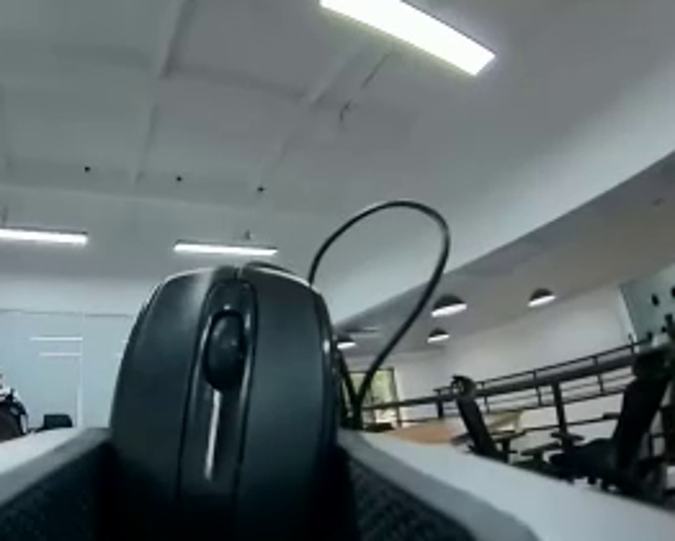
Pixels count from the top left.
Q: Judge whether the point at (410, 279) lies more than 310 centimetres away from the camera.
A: yes
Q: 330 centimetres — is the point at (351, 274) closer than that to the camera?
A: no
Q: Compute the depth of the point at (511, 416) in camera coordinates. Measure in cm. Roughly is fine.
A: 313
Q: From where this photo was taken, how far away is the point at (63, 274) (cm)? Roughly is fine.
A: 402
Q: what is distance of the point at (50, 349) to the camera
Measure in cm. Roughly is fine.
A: 366
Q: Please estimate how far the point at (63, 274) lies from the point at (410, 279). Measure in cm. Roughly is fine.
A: 414
